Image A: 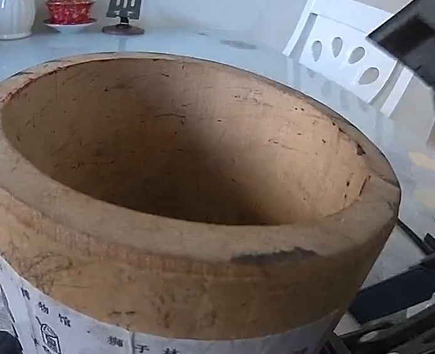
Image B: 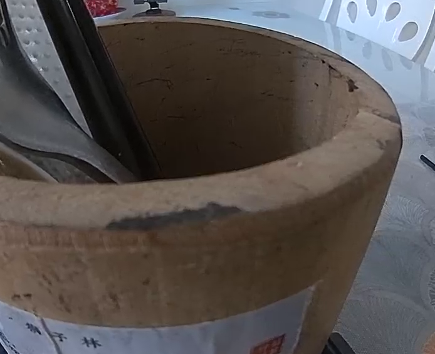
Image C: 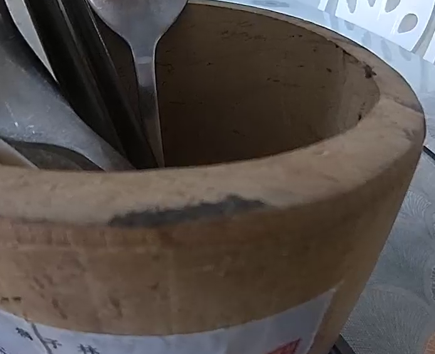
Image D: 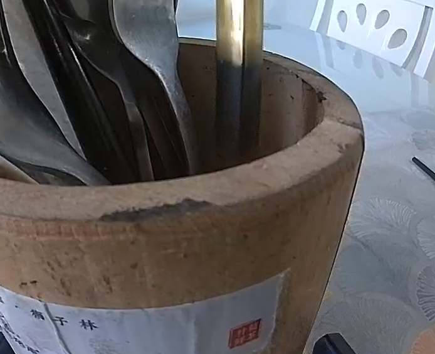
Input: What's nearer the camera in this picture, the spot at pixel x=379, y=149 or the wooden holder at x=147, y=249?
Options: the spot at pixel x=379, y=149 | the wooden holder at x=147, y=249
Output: the wooden holder at x=147, y=249
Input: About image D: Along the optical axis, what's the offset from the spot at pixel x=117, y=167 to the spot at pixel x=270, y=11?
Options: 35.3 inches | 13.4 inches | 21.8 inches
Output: 35.3 inches
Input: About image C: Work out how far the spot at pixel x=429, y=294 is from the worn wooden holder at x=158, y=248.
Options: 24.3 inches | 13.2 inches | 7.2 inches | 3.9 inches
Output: 7.2 inches
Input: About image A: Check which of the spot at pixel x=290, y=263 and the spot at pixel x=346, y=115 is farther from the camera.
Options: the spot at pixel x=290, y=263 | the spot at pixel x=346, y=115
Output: the spot at pixel x=346, y=115
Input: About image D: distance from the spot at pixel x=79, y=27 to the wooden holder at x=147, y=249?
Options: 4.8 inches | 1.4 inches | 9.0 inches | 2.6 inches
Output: 2.6 inches
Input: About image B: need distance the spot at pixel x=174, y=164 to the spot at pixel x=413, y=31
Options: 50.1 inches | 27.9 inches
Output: 27.9 inches
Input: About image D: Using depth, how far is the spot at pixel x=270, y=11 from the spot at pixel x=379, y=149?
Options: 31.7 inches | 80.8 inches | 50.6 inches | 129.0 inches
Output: 31.7 inches
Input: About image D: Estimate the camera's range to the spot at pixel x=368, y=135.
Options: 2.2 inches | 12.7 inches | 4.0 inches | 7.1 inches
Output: 12.7 inches
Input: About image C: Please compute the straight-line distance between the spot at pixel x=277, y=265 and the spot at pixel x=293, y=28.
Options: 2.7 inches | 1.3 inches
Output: 2.7 inches
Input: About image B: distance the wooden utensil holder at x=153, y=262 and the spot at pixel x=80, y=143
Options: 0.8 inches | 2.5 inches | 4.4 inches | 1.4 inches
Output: 1.4 inches
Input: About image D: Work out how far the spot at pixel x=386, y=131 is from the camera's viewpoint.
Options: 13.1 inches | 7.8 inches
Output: 13.1 inches
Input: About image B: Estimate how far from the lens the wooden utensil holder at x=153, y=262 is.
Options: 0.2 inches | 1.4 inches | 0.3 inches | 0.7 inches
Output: 1.4 inches
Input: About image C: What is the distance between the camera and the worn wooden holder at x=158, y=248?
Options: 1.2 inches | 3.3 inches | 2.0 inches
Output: 1.2 inches
